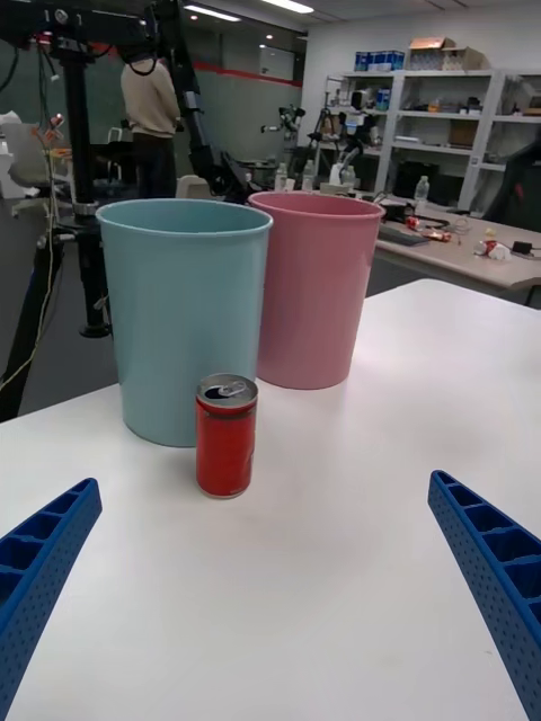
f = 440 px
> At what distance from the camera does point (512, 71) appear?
5.63 metres.
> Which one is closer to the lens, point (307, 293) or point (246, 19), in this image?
Point (307, 293).
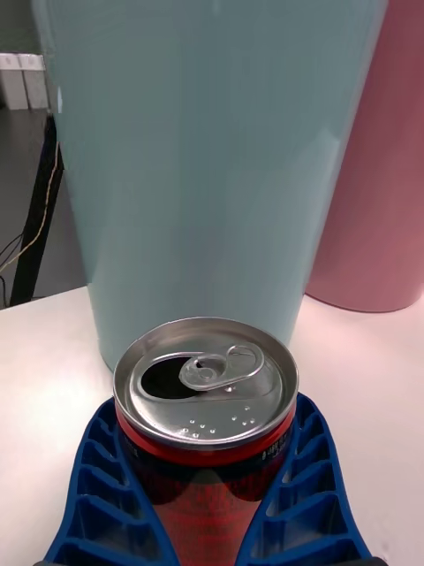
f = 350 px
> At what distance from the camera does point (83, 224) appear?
0.17 metres.
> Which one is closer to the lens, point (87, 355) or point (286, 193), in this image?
Point (286, 193).
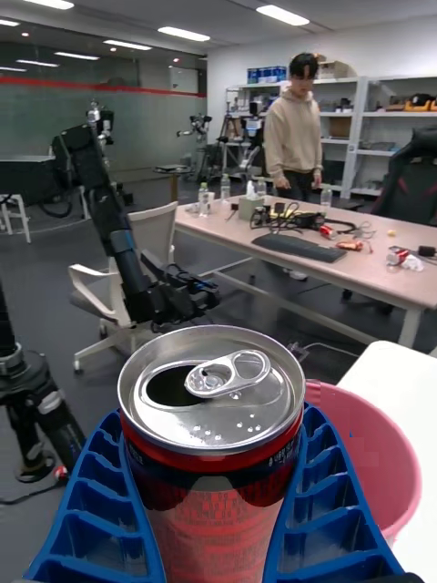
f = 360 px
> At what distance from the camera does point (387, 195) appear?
2.81 metres.
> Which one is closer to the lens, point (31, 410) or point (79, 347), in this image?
Point (31, 410).
